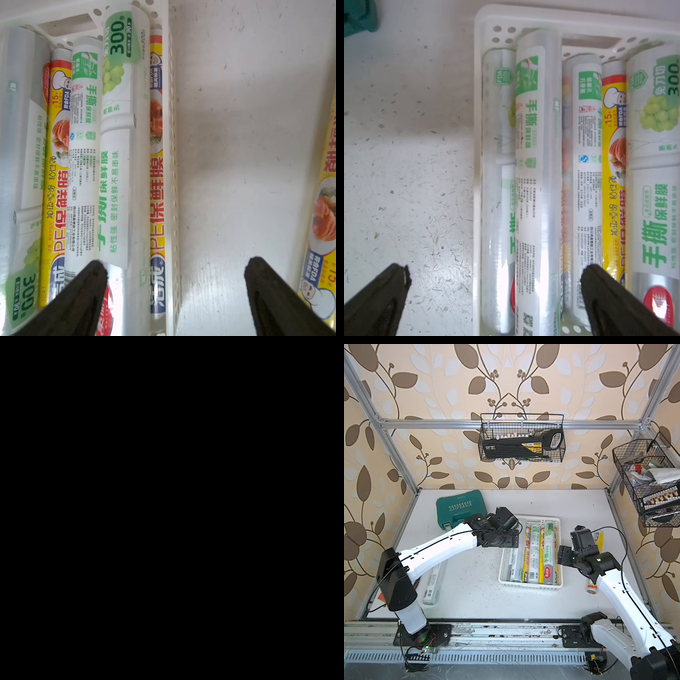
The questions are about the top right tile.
the plastic wrap at (655,146) vertical displacement from gripper boresight, wrist camera - up by 1.9 centimeters
lateral correction for the plastic wrap at (655,146) - right
the plastic wrap at (655,146) depth - 19.3 centimeters
